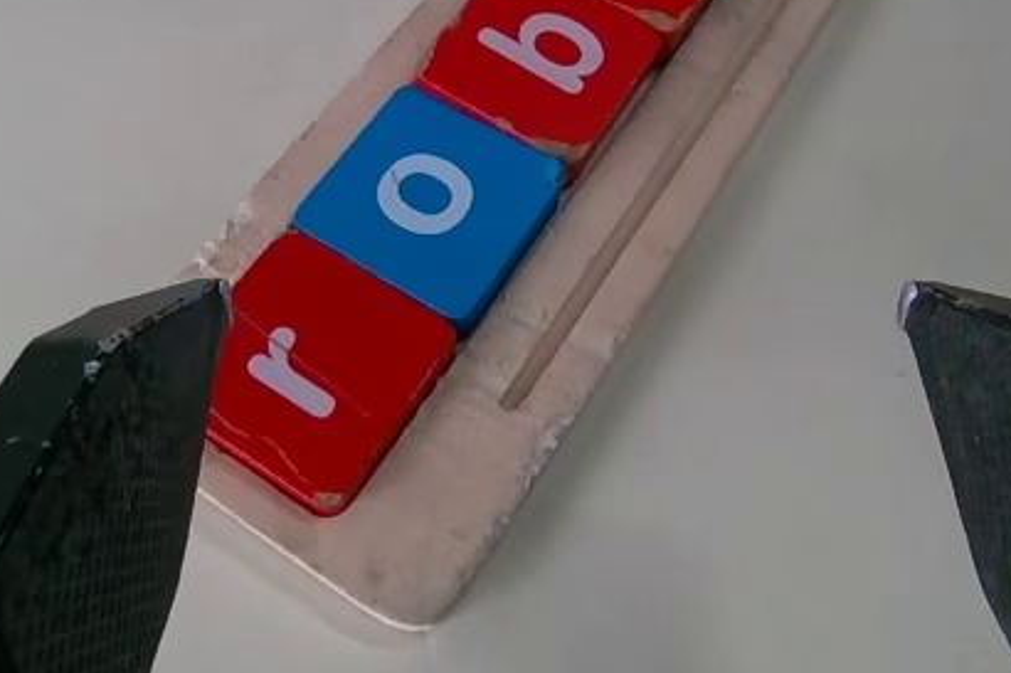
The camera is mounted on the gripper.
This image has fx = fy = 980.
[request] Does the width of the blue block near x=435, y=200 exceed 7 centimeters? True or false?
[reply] False
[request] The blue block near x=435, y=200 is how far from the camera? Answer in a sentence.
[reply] From the lens, the blue block near x=435, y=200 is about 15.1 centimeters away.
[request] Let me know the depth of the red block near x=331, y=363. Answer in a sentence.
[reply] The red block near x=331, y=363 sits 13.8 centimeters from the camera.
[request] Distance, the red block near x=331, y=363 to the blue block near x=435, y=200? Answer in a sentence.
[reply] The segment joining the red block near x=331, y=363 and the blue block near x=435, y=200 has a length of 3.0 centimeters.
